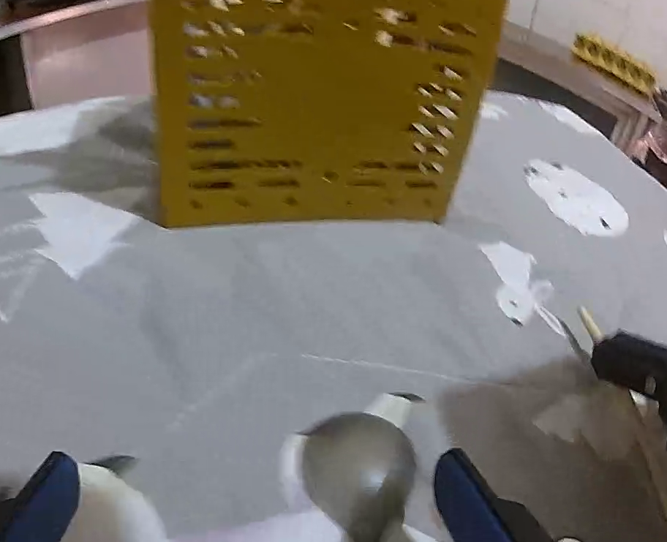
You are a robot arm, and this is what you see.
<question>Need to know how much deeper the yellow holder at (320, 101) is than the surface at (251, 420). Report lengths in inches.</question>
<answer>1.9 in</answer>
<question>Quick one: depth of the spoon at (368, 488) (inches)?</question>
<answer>5.0 in</answer>
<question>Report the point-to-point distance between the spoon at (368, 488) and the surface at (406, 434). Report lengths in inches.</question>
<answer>1.0 in</answer>
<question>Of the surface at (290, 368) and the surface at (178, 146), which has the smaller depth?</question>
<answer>the surface at (290, 368)</answer>
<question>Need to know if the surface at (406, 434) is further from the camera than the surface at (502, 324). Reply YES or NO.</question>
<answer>NO</answer>
